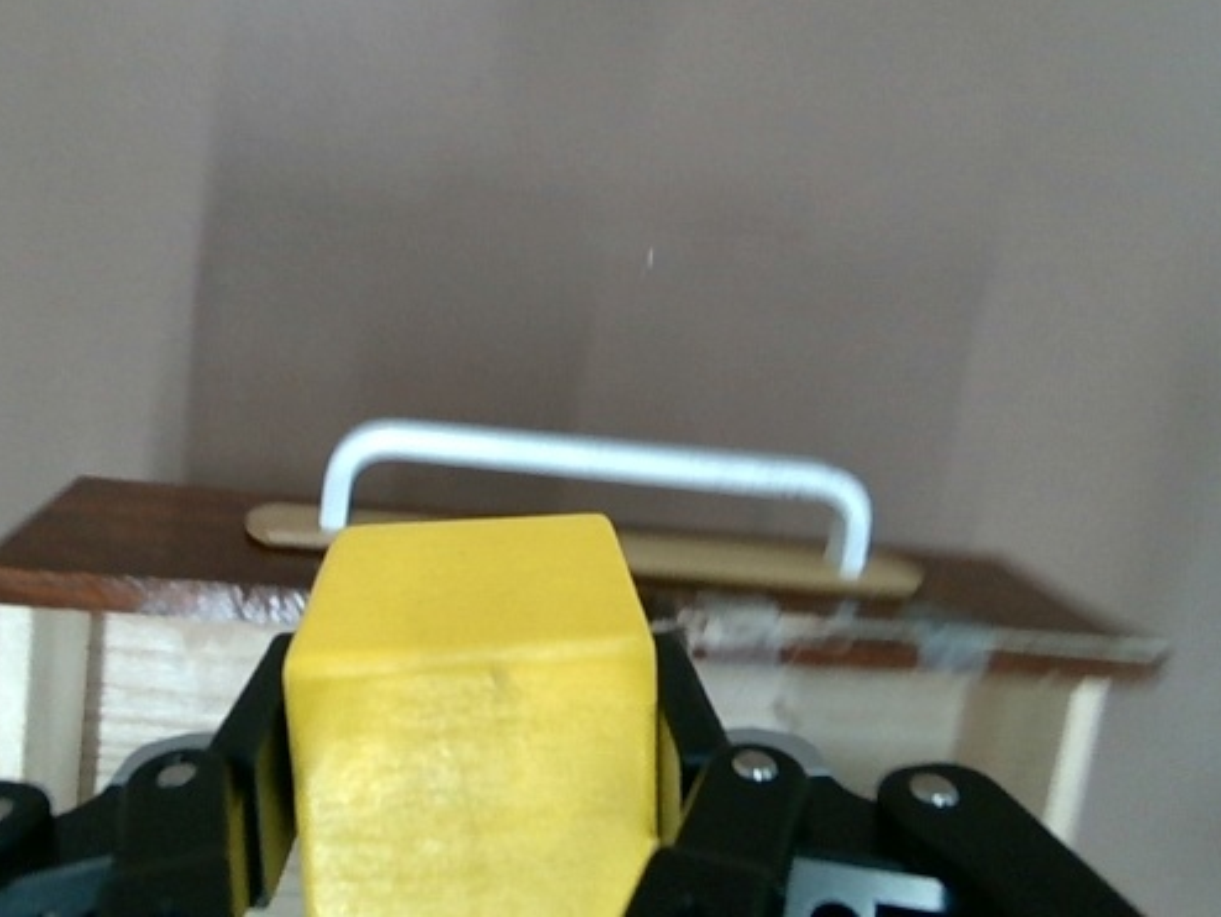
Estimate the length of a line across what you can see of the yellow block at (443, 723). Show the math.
True span ≈ 5.0 cm
Edge pixels: (287, 733), (657, 711)
Apparent span = √((657 − 287)² + (733 − 711)²) = 371 px
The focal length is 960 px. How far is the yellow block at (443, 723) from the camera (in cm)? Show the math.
Distance from the camera = focal length × true span / apparent span = 960 × 5.0 / 371 = 12.9 cm
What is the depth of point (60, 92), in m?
0.37
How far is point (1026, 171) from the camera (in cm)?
43.3
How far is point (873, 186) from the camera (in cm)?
42.5
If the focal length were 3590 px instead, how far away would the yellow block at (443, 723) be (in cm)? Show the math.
Distance from the camera = focal length × true span / apparent span = 3590 × 5.0 / 371 = 48.4 cm
